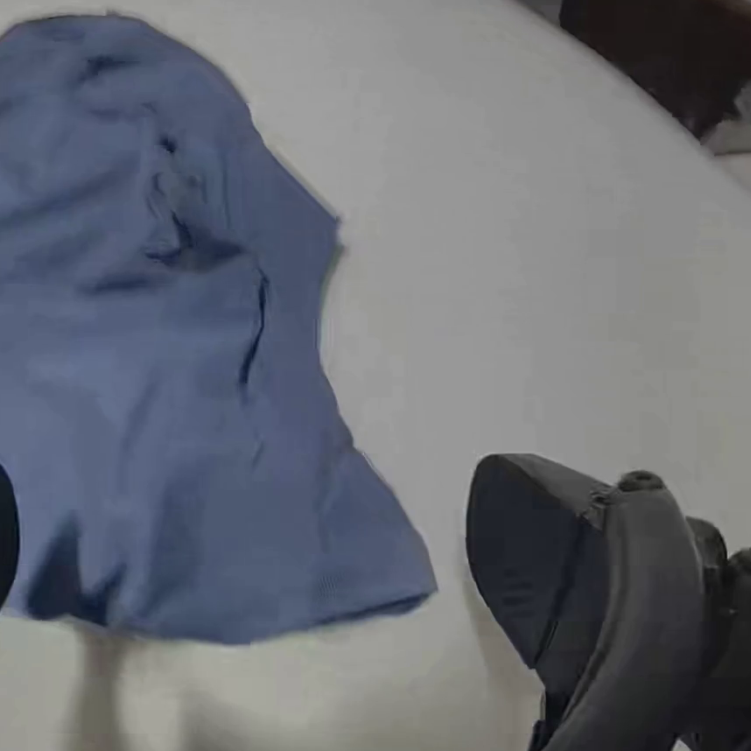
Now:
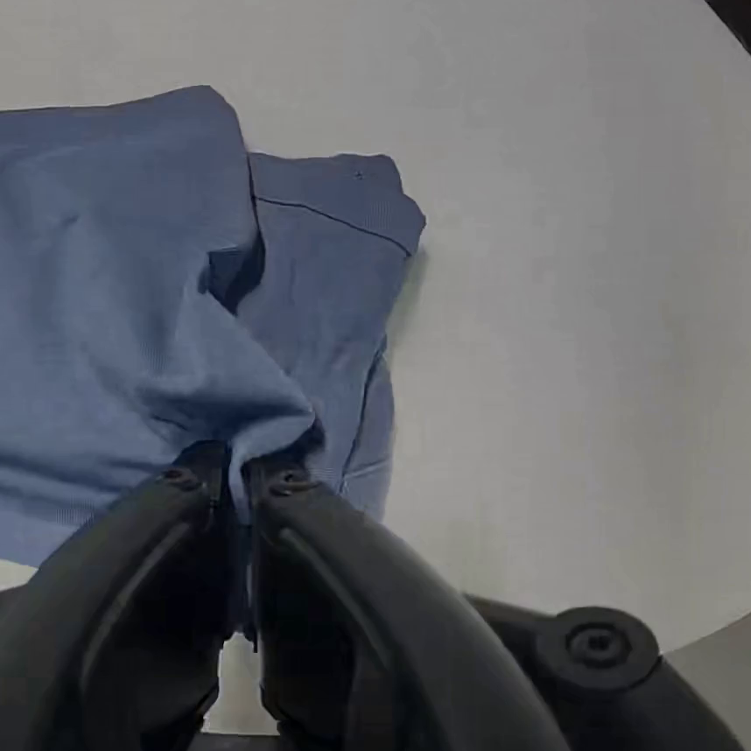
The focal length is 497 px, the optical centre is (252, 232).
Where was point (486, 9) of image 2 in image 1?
[479, 223]
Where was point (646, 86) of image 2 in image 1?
[662, 277]
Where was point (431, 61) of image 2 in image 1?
[433, 327]
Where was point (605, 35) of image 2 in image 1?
[607, 220]
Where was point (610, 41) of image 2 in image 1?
[615, 227]
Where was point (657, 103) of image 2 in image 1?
[678, 297]
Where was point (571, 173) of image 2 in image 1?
[614, 443]
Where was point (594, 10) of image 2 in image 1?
[588, 186]
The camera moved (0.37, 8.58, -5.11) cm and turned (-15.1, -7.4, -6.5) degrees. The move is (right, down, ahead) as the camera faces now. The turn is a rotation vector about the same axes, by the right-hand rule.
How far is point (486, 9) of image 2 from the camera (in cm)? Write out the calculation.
Same point in image 1: (479, 223)
Lens distortion: too large to triangulate
Depth ≈ 25.8 cm
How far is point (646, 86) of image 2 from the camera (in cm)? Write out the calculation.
Same point in image 1: (662, 277)
Lens distortion: too large to triangulate
Depth ≈ 22.6 cm
